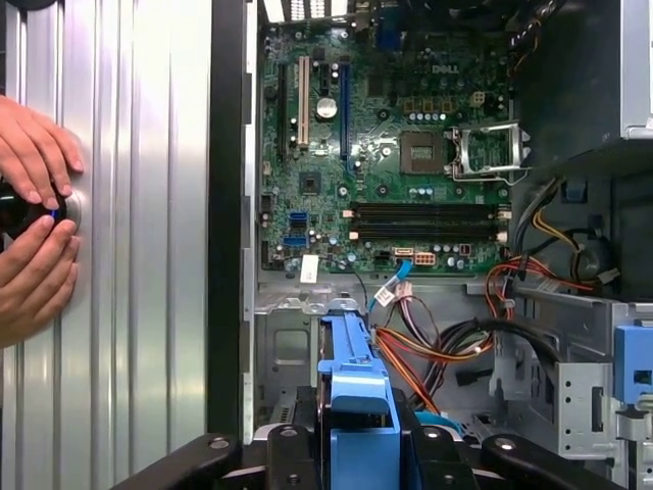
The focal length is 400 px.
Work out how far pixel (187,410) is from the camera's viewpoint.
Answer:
about 0.42 m
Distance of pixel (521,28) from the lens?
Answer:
about 0.38 m
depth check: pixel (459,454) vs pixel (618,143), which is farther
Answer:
pixel (618,143)
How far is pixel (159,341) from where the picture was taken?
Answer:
about 0.42 m
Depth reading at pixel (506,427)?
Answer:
about 0.39 m
